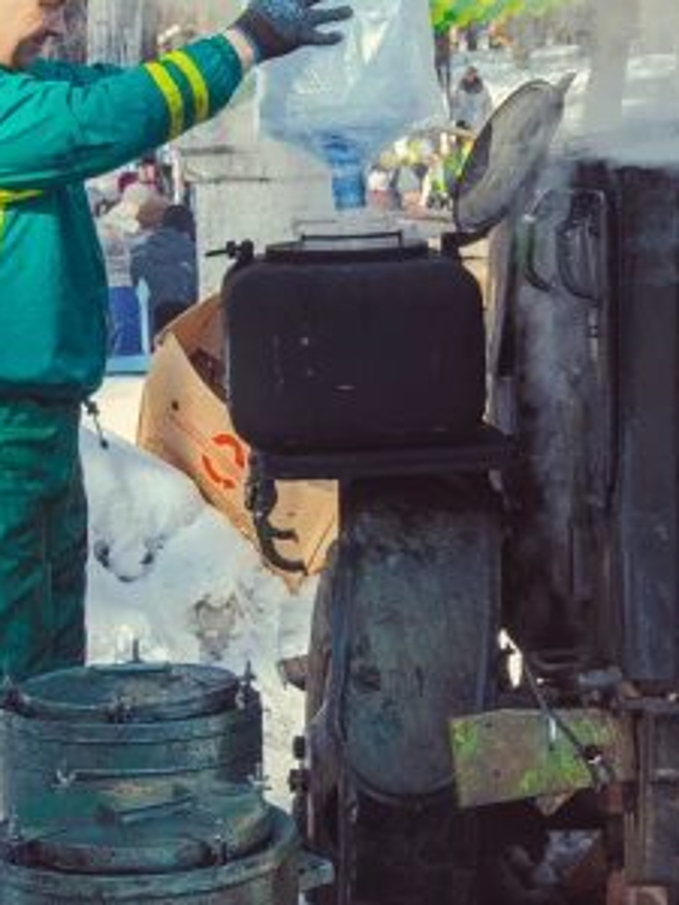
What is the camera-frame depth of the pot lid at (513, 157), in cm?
458.2
